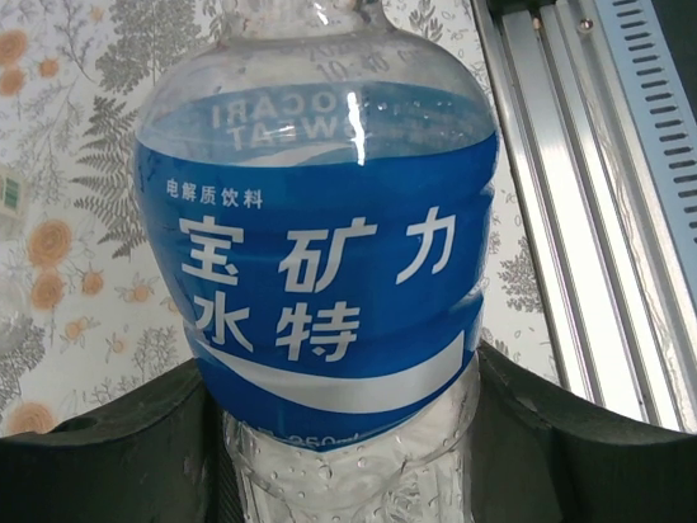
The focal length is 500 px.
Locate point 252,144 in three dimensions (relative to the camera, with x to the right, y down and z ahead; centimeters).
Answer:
(-1.2, -1.5, 6.2)

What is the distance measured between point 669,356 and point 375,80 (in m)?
0.328

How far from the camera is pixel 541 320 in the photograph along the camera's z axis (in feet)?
1.082

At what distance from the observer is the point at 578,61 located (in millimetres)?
378

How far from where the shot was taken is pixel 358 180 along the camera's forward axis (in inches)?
2.38

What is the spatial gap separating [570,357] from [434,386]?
0.281 meters

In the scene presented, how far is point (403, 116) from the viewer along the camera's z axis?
2.59 inches

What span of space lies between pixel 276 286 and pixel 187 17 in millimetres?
468

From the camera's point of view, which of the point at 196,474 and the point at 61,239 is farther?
the point at 61,239

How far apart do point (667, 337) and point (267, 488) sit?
1.038 ft

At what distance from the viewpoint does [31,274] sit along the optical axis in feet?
1.317

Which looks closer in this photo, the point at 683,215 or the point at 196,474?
the point at 196,474

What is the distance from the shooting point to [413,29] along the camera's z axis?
1.345 ft

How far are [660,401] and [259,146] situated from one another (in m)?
0.335

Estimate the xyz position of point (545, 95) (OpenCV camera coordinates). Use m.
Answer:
(0.149, -0.125, 0.376)

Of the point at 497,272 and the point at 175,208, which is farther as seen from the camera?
the point at 497,272

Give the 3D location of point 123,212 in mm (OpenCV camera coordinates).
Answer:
(-183, -40, 404)

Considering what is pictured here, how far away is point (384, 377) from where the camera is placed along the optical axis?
70 mm

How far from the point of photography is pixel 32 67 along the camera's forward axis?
464 millimetres

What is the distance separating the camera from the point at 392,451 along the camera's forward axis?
0.261ft

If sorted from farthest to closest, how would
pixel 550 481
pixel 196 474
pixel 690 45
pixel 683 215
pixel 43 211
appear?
pixel 43 211, pixel 690 45, pixel 683 215, pixel 196 474, pixel 550 481

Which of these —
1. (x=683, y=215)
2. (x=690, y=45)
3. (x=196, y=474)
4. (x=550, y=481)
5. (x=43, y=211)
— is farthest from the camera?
(x=43, y=211)

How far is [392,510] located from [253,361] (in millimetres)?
39
